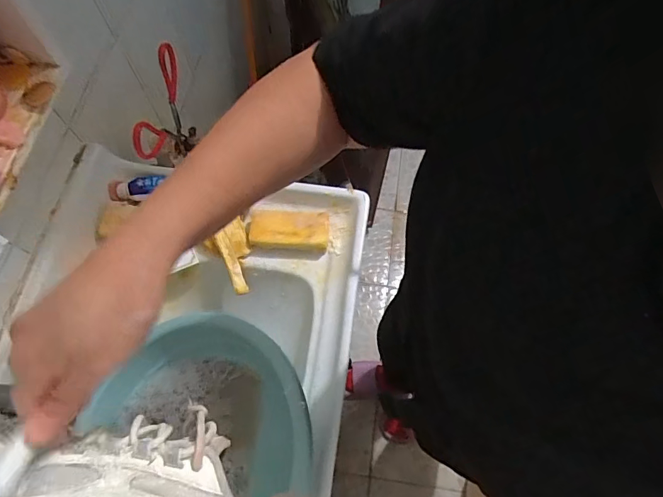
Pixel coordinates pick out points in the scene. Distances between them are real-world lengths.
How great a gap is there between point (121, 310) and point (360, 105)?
22.7 cm

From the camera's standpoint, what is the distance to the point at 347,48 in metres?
0.32

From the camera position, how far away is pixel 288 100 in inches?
12.80

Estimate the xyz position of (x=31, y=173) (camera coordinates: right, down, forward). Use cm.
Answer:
(-43.2, -10.8, 61.7)

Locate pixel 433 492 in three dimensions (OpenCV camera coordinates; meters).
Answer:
(0.295, 0.708, 1.244)

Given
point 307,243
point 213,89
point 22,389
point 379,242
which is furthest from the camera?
point 379,242

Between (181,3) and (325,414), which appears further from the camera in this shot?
(181,3)

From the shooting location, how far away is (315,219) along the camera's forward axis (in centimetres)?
71.4

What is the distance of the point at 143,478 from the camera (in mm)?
260

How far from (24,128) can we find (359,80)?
0.35 metres

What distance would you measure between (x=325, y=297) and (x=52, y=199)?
1.452 ft

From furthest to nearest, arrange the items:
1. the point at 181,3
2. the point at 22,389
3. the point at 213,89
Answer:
the point at 213,89 > the point at 181,3 > the point at 22,389

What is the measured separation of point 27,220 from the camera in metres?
0.62

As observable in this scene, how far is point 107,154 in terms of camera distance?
70.3 centimetres

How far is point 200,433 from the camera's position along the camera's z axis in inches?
11.24

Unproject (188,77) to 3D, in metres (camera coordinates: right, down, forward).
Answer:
(-0.345, -0.413, 1.038)

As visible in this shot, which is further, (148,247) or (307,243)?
(307,243)

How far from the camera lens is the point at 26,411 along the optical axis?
24.1 cm

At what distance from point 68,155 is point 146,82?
0.925 ft

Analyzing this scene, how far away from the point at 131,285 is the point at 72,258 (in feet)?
1.72

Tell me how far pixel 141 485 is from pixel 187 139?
617mm

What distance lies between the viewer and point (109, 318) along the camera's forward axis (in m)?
0.23

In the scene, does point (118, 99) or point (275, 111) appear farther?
point (118, 99)
